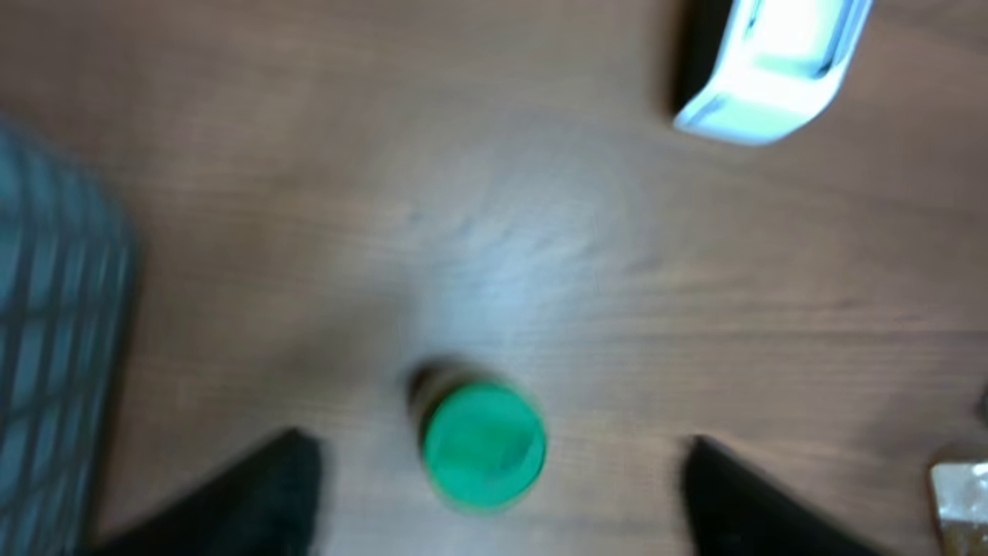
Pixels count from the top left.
Query: Which side of the bottle at (483, 445) would I tap, left or right as seen in the image, to move it farther from the scanner?
Result: right
Query: Were the bottle at (483, 445) swapped with the scanner, would the bottle at (483, 445) move toward the right side of the frame?
Result: yes
